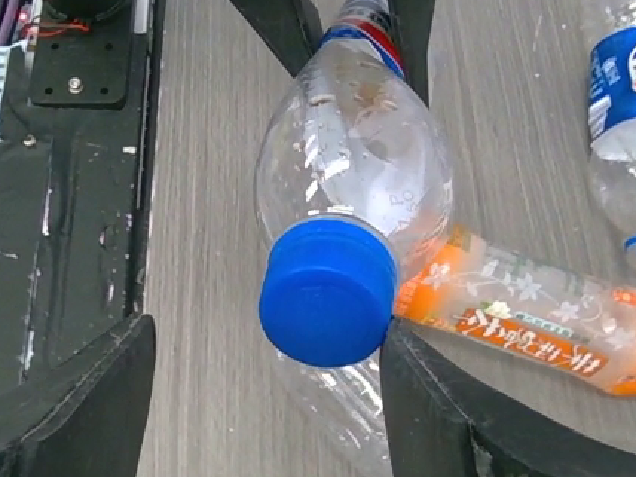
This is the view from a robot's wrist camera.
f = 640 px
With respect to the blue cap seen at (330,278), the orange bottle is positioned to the right in the frame.
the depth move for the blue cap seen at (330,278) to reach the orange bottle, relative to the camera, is farther
